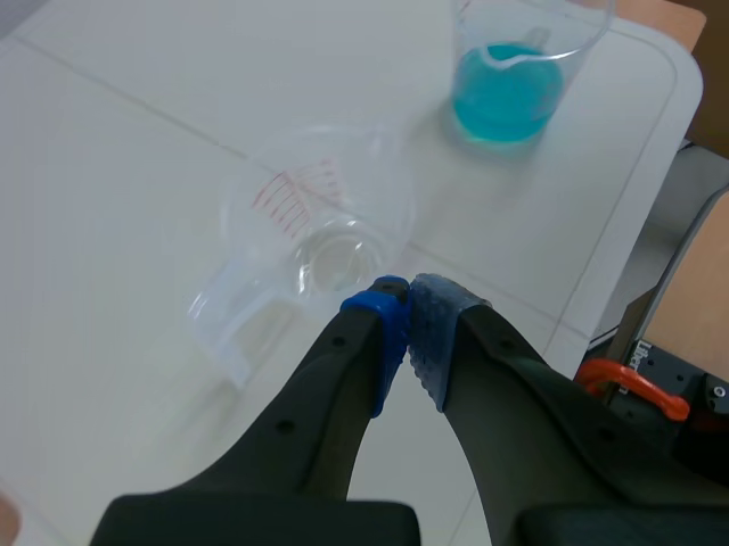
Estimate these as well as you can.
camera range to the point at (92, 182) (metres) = 0.34
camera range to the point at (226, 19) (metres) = 0.40
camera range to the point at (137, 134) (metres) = 0.36
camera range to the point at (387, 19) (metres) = 0.39
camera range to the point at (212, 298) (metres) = 0.22
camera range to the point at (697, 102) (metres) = 0.33
